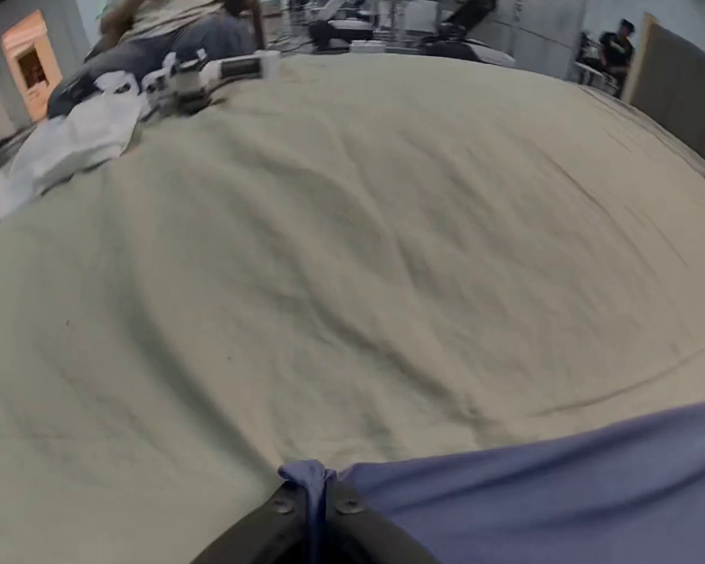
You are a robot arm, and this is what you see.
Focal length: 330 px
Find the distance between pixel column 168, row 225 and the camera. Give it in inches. 8.4
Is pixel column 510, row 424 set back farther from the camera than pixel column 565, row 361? No.
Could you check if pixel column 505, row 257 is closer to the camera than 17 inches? Yes.
